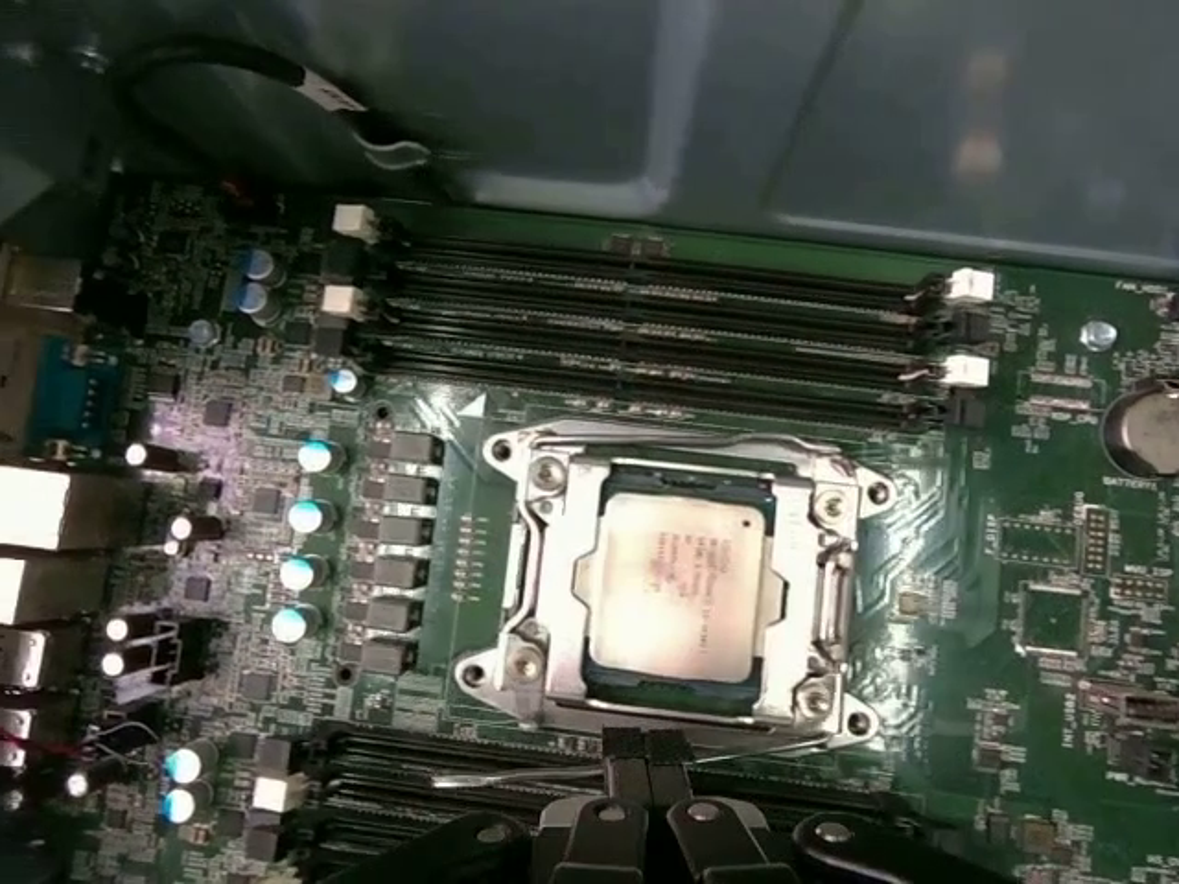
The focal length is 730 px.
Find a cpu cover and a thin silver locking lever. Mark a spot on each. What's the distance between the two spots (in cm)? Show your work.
Cpu cover: pixel (549, 551), depth ≈ 17.6 cm
Thin silver locking lever: pixel (520, 776), depth ≈ 17.4 cm
Offset in the image plane ≈ 5.4 cm
Depth offset = 17.6 - 17.4 = 0.2 cm
Distance = sqrt(offset in the image plane^2 + depth offset^2) = sqrt(5.4^2 + 0.2^2) = 5.4 cm
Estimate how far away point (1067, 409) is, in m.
0.18
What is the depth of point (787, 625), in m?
0.17
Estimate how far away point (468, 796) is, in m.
0.17
